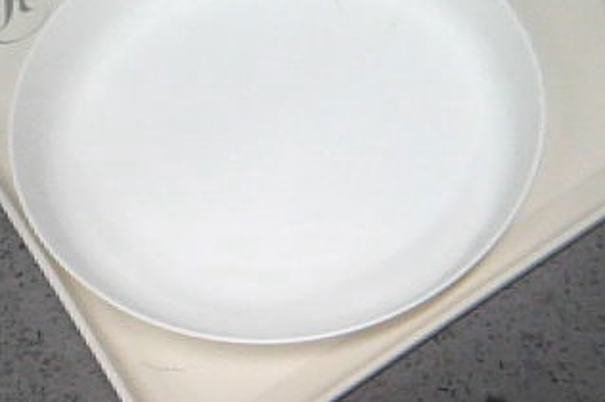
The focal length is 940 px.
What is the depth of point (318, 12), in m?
0.361
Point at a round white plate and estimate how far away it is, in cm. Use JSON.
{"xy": [278, 117], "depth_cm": 33.9}
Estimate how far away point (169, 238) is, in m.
0.319
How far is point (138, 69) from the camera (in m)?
0.354
